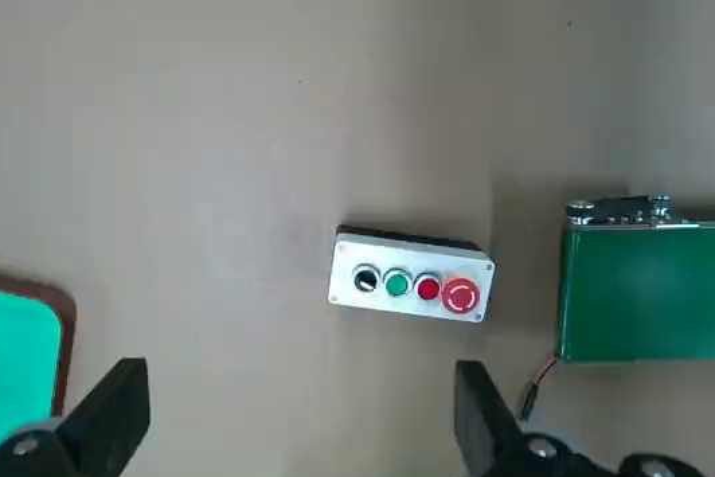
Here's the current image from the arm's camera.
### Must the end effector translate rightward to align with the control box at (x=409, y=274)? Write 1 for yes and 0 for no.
1

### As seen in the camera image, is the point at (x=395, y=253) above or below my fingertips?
above

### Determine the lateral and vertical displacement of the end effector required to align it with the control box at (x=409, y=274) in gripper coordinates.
right by 3.2in / down by 3.1in

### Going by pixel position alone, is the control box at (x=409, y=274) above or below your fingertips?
above

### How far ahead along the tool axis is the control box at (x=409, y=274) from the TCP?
15.3in

